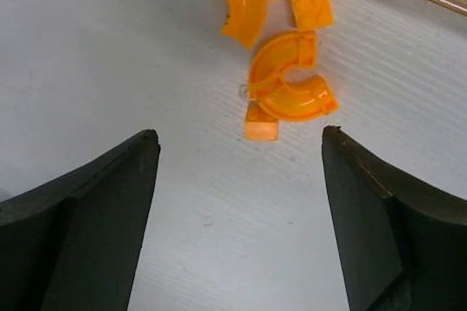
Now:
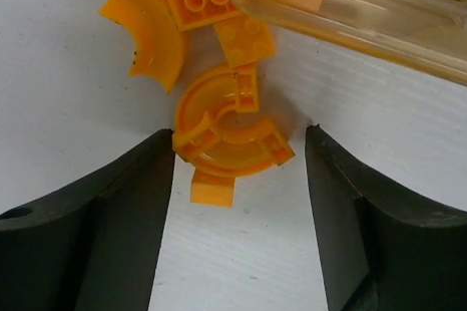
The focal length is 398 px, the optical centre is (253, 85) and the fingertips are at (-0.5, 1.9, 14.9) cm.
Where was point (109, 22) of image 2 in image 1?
out of view
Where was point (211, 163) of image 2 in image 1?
[273, 107]
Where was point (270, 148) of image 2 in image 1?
[321, 101]
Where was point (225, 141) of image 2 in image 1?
[288, 90]
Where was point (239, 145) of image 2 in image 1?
[297, 95]
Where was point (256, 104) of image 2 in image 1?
[313, 63]
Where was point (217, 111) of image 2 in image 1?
[284, 66]
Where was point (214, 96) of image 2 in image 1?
[283, 55]
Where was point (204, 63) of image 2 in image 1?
[277, 29]
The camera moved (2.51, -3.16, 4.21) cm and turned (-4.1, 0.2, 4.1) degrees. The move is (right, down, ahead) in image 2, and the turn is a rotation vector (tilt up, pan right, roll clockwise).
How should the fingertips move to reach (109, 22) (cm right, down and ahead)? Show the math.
Match in image 1: out of view, so can't triangulate
Estimated depth: about 13.7 cm
Right of the camera = (x - centre x) * depth / focal length = (109 - 253) * 13.7 / 398 = -5.0 cm
Down from the camera = (y - centre y) * depth / focal length = (22 - 85) * 13.7 / 398 = -2.2 cm
From the fingertips = (right, down, depth) - fingertips = (-5.0, -2.2, 13.7) - (-0.5, 1.9, 14.9) = (-4.5, -4.1, -1.2) cm
Between the fingers? no
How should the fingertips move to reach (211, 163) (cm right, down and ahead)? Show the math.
Match in image 1: (273, 107)
Lens distortion: small
Without the rotation = (273, 107) rotated by (4.1, -0.2, -4.1) degrees = (272, 77)
Parallax in y = 77 - 163 = -86 px
Pixels from centre = 77 - 85 = -8 px
Depth = (focal length * move down - pixels from centre * move ahead) / parallax = (398 * (-3.16) - (-8) * 4.21) / (-86) = (-1257.68 - (-33.68)) / (-86) = -1224 / (-86) = 14.2 cm
Right of the camera = (x - centre x) * depth / focal length = (211 - 253) * 14.2 / 398 = -1.5 cm
Down from the camera = (y - centre y) * depth / focal length = (163 - 85) * 14.2 / 398 = 2.8 cm
From the fingertips = (right, down, depth) - fingertips = (-1.5, 2.8, 14.2) - (-0.5, 1.9, 14.9) = (-1.0, 0.9, -0.7) cm
Between the fingers? yes
